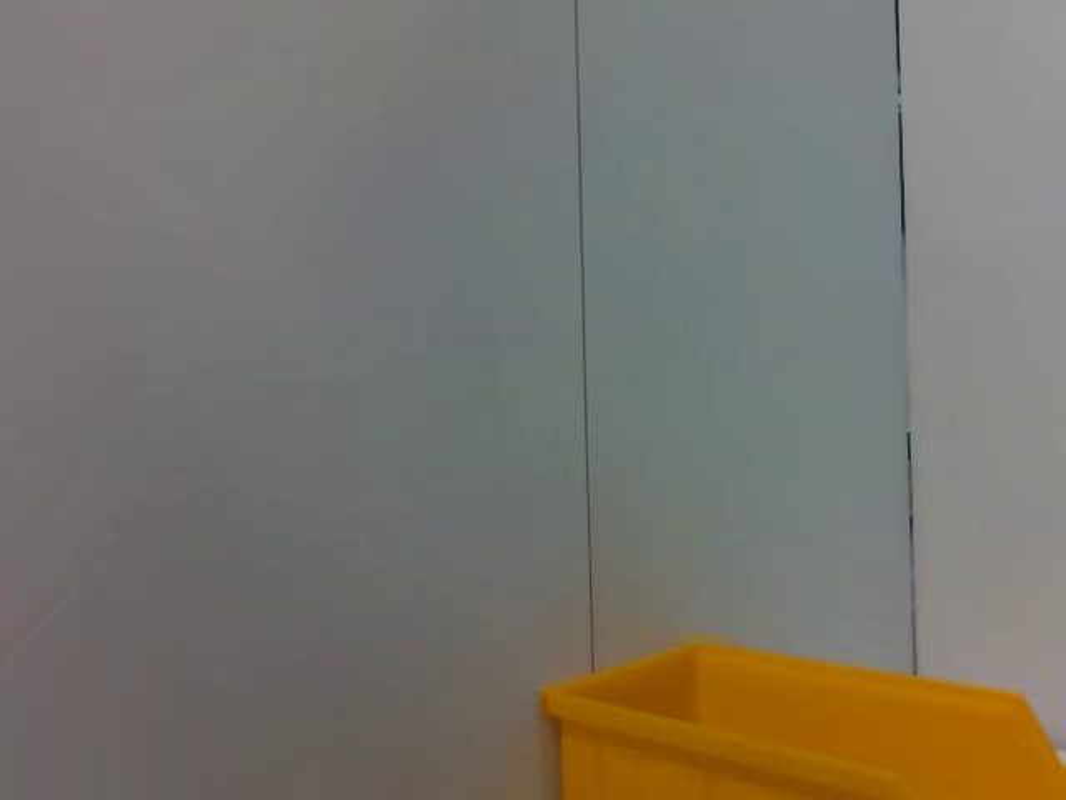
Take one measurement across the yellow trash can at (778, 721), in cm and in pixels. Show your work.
Physical size ≈ 23.0 cm
Edges: (550, 721), (1038, 721)
Size in the image = 1038 - 550 = 488 px
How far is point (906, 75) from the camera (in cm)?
81.9
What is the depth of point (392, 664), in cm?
44.2
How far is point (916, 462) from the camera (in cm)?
82.7
